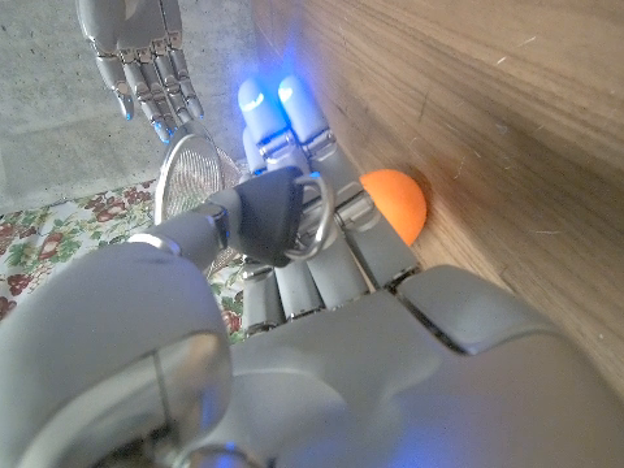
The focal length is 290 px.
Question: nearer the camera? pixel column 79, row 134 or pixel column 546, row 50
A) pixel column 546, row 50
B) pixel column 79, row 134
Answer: A) pixel column 546, row 50

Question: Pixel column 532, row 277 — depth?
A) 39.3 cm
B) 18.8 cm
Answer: B) 18.8 cm

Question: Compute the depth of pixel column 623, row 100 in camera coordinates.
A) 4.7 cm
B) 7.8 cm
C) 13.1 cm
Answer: C) 13.1 cm

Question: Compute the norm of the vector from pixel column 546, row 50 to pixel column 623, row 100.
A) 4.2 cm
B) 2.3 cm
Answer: A) 4.2 cm

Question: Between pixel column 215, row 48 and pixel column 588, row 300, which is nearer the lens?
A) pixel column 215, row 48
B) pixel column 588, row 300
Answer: B) pixel column 588, row 300

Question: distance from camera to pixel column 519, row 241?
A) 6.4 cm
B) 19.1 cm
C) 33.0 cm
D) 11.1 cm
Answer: B) 19.1 cm

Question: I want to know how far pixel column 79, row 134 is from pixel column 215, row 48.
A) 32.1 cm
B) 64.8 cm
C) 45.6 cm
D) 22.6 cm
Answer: C) 45.6 cm

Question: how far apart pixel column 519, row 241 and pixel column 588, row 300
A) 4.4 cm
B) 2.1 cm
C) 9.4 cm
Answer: A) 4.4 cm

